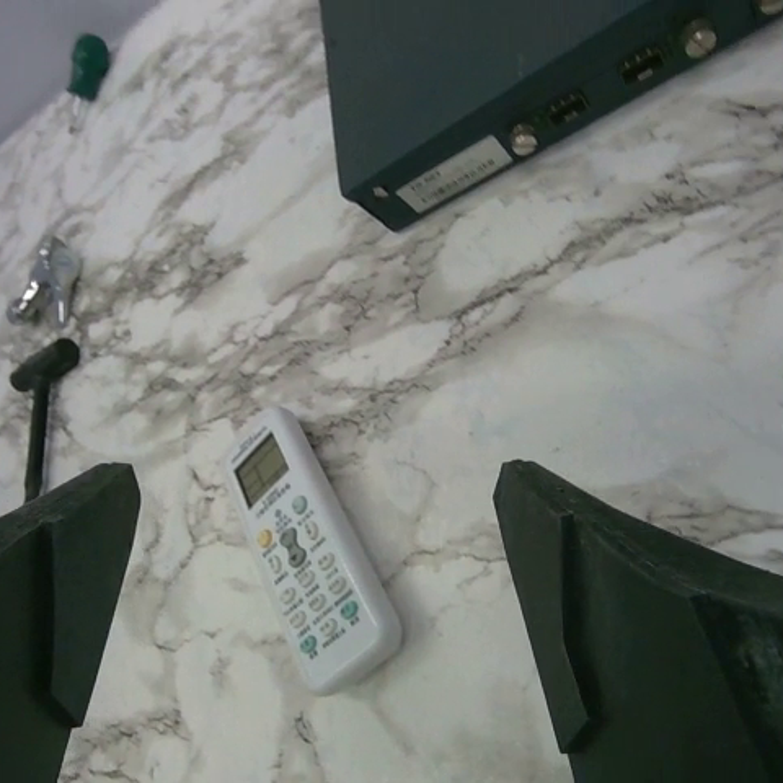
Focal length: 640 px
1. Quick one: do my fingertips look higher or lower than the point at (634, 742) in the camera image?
higher
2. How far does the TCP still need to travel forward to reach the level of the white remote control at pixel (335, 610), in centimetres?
1.9 centimetres
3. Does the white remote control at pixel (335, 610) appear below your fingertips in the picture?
yes
